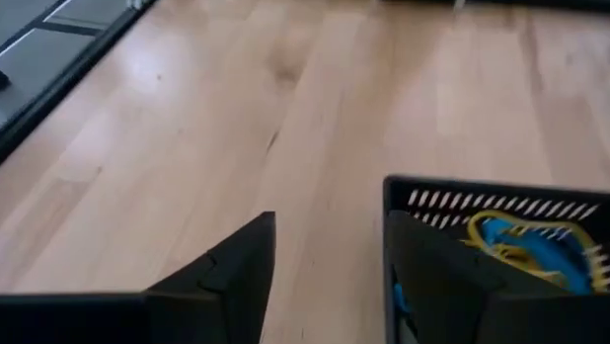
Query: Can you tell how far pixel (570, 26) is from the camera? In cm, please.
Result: 38.4 cm
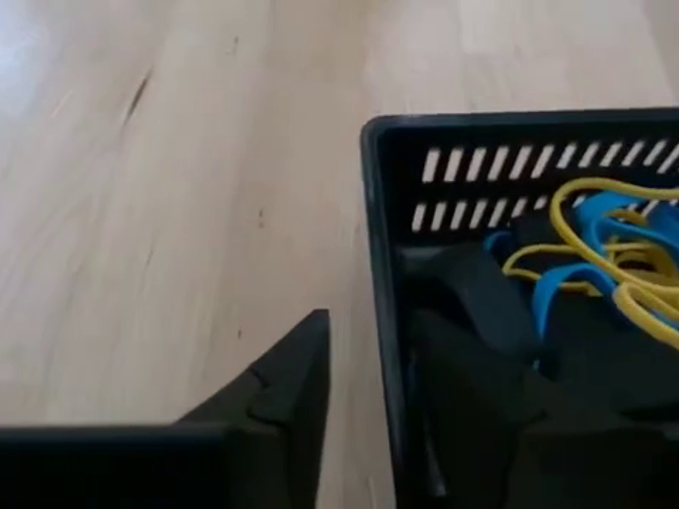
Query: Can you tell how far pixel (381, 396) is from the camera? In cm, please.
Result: 14.7 cm
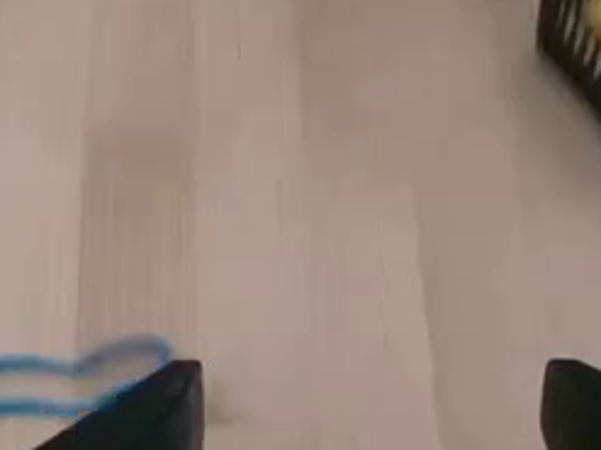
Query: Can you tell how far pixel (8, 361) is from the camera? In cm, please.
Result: 30.4 cm
